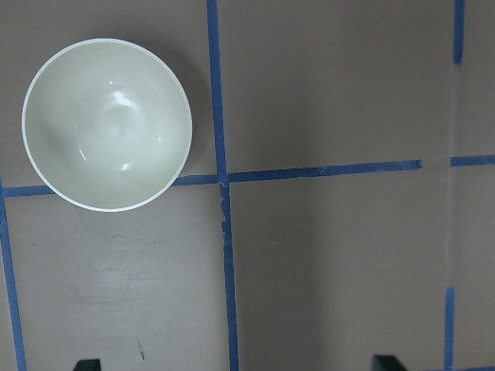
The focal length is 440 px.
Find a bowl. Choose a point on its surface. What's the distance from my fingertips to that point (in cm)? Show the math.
Where the fingertips would meet: pixel (233, 366), depth ≈ 16.0 cm
Bowl: pixel (107, 122), depth ≈ 45.5 cm
Ahead = object depth − fingertip depth = 45.5 − 16.0 = 29.5 cm
Right of the fingertips ≈ -10.9 cm
Down from the fingertips ≈ -14.6 cm
Total distance = √(ahead² + right² + down²) = √(29.5² + (-10.9)² + (-14.6)²) = 34.7 cm
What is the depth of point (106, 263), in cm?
47.8
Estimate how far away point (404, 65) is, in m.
0.439
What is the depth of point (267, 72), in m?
0.443
